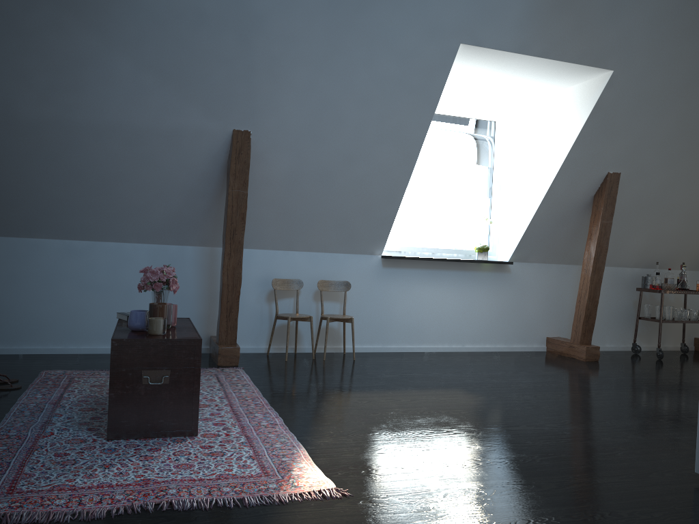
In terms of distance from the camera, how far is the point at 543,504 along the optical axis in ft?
7.83

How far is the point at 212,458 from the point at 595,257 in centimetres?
454

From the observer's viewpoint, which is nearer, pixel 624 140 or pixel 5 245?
pixel 5 245

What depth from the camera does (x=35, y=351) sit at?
4.98 meters

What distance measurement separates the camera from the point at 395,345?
6012 mm

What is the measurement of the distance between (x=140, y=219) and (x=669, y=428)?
4.16 metres

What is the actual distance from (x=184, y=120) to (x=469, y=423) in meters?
2.96

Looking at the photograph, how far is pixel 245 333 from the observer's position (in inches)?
218

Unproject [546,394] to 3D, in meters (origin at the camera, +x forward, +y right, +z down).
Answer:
(4.42, 1.44, 0.96)

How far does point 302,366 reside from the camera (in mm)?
5001

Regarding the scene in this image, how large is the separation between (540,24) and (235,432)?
3.70 m

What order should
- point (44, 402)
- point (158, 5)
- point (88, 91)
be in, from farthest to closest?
point (88, 91) → point (158, 5) → point (44, 402)

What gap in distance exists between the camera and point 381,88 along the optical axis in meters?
4.70

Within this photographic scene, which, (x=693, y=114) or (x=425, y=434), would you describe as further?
(x=693, y=114)

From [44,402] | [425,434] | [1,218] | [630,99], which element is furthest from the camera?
[630,99]

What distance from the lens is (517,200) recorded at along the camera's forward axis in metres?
6.29

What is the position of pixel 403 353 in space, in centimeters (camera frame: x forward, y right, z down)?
(593, 52, 90)

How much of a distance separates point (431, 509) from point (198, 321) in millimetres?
3548

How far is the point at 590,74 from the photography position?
5.18 meters

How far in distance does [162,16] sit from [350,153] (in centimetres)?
178

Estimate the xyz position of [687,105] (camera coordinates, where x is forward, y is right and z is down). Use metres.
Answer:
(5.47, 3.05, -1.41)

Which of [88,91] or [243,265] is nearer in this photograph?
[88,91]

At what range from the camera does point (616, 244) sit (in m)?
6.58
